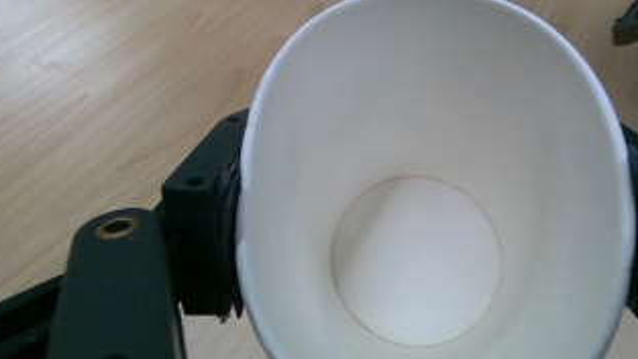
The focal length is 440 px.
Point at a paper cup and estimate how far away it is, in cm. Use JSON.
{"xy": [437, 217], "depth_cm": 12.5}
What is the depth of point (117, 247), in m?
0.06
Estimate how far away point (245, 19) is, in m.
0.33
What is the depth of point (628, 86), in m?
0.34
